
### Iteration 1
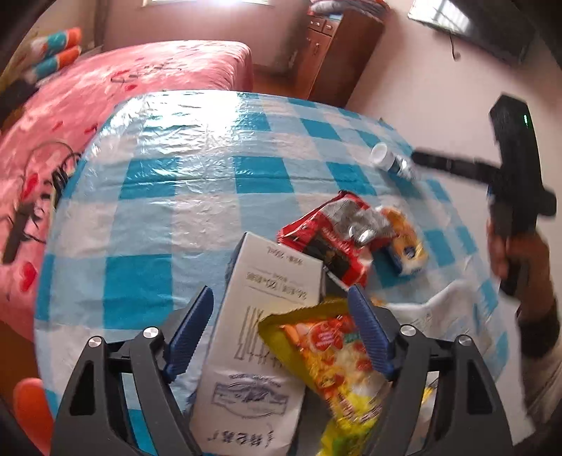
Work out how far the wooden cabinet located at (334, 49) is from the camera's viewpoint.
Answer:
approx. 99.9 centimeters
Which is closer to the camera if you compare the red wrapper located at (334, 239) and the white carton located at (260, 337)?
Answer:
the white carton
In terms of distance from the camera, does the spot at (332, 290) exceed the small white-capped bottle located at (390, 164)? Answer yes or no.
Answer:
no

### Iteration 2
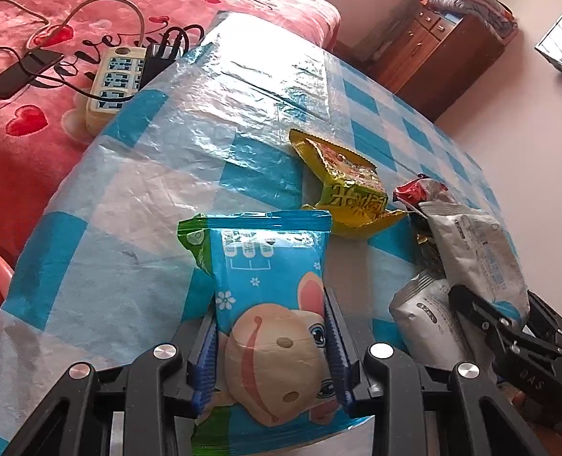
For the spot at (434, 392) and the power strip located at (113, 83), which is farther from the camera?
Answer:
the power strip located at (113, 83)
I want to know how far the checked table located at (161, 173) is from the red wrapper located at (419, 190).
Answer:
approx. 21.8 centimeters
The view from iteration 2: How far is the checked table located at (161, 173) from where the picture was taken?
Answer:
approx. 15.3 centimeters

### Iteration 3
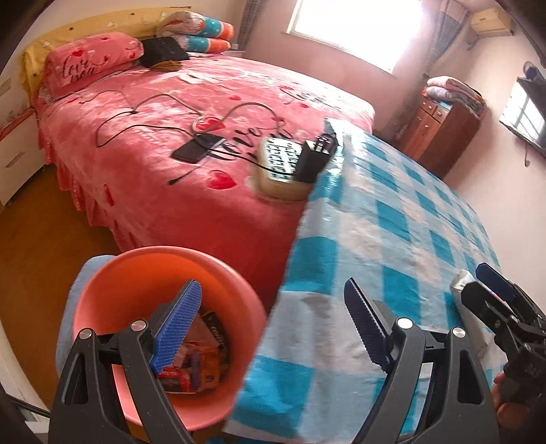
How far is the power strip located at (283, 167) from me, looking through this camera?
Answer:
approx. 38.2 centimeters
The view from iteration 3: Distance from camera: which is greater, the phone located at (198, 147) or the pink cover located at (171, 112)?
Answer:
the pink cover
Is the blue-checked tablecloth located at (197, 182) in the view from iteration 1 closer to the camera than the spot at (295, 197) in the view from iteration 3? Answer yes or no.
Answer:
yes
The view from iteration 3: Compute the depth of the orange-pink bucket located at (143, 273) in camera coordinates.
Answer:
approx. 21.5 centimeters
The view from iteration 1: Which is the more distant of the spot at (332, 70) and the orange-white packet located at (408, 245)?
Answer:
the spot at (332, 70)
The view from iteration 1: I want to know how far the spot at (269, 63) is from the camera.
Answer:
approx. 184.0 centimeters
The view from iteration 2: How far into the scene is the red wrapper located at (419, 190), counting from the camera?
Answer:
approx. 25.0 centimeters
